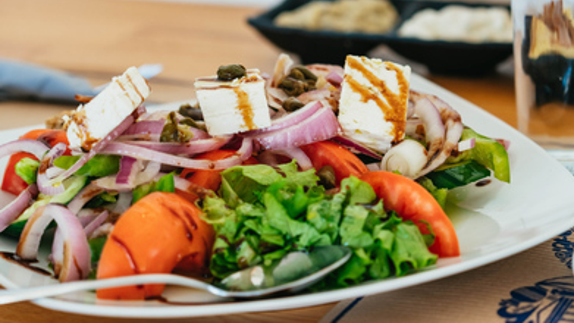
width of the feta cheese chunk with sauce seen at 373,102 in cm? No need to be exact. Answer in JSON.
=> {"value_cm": 3}
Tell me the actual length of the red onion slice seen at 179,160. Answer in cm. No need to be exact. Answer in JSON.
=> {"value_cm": 6}
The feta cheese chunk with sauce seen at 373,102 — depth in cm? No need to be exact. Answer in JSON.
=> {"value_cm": 56}
